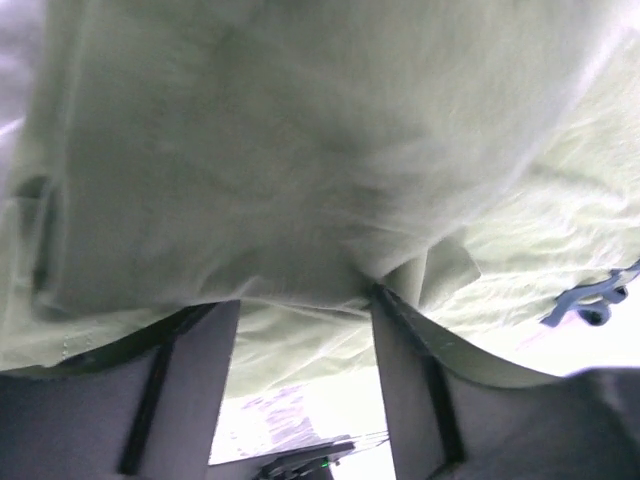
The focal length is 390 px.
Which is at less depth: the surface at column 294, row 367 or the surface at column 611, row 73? The surface at column 611, row 73.
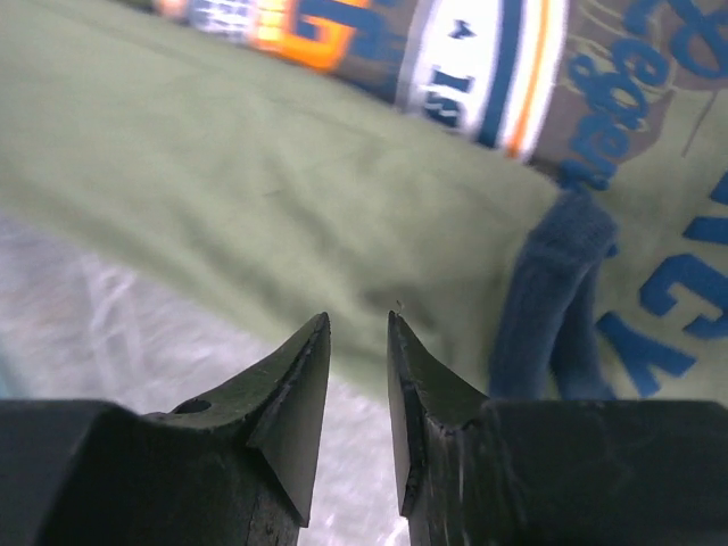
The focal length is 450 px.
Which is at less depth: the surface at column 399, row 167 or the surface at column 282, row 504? The surface at column 282, row 504.
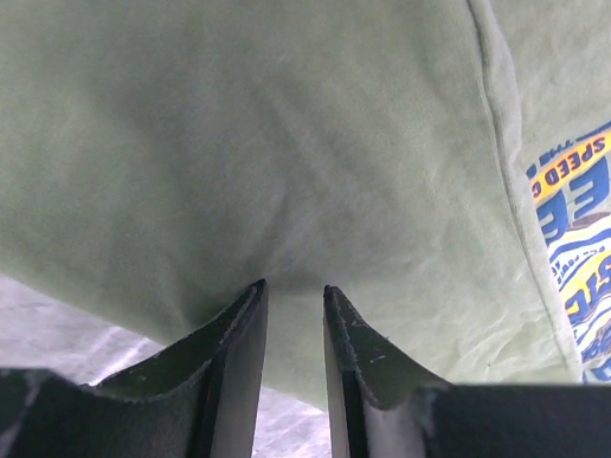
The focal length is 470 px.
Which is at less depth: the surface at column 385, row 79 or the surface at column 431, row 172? The surface at column 385, row 79.
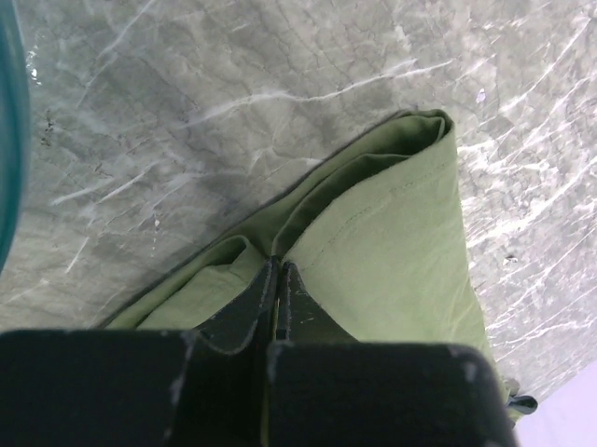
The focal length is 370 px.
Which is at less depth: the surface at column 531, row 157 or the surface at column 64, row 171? The surface at column 64, row 171.
